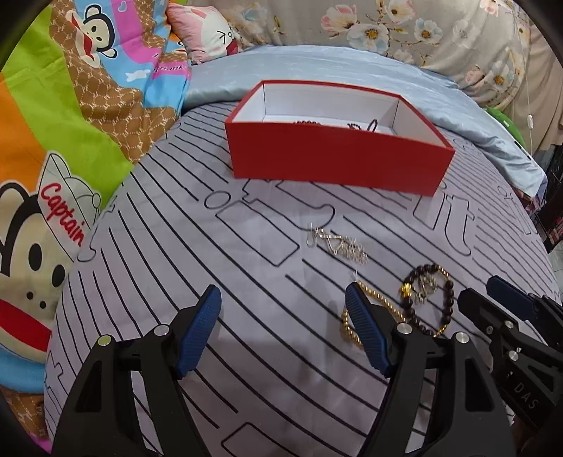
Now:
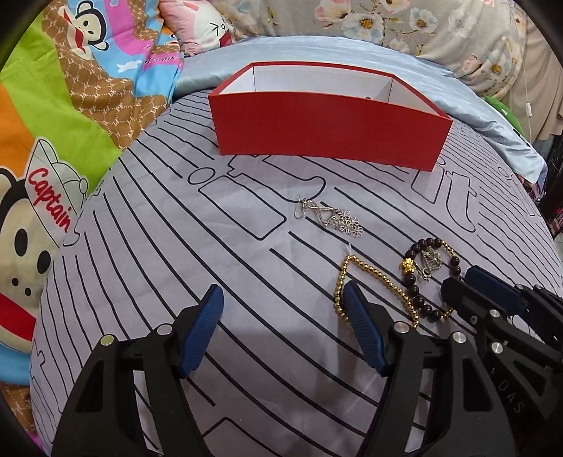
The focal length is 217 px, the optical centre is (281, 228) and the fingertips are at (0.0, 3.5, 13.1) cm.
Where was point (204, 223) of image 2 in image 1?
[223, 248]
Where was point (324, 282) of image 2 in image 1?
[334, 306]
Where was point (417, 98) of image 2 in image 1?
[422, 123]
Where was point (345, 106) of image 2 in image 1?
[354, 139]
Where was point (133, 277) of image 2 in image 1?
[155, 297]
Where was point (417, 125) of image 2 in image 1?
[422, 156]
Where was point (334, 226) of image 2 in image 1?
[342, 255]
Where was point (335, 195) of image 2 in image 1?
[344, 224]
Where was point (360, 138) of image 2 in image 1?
[367, 168]
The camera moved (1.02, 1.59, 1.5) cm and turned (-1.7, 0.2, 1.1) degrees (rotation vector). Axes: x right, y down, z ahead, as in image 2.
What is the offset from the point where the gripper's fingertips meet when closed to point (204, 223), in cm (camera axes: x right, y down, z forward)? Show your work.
Same point in image 1: (223, 248)
Lens distortion: small
With the camera's turn undone = (223, 248) rotated by (1.7, -0.2, -1.1) degrees = (223, 243)
Disparity in y = 243 - 223 = 20 px
Pixels from centre = 243 - 228 = 15 px
Depth = (focal length × move down - pixels from centre × move ahead) / disparity = (217 × 1.59 - 15 × 1.5) / 20 = (345.03 - 22.5) / 20 = 322.53 / 20 = 16.1 cm
Right of the camera ≈ -6.0 cm
Down from the camera ≈ -0.4 cm
Offset = (right, down, depth) - fingertips = (-6.0, -0.4, 16.1) - (0.0, 3.5, 13.1) = (-6.0, -3.9, 3.0) cm
Between the fingers? no
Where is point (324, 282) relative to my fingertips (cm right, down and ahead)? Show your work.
Same point in image 1: (334, 306)
Lens distortion: too large to triangulate
Depth ≈ 12.5 cm
Right of the camera ≈ 2.6 cm
Down from the camera ≈ 3.2 cm
Offset = (right, down, depth) - fingertips = (2.6, 3.2, 12.5) - (0.0, 3.5, 13.1) = (2.6, -0.3, -0.6) cm
Between the fingers? maybe
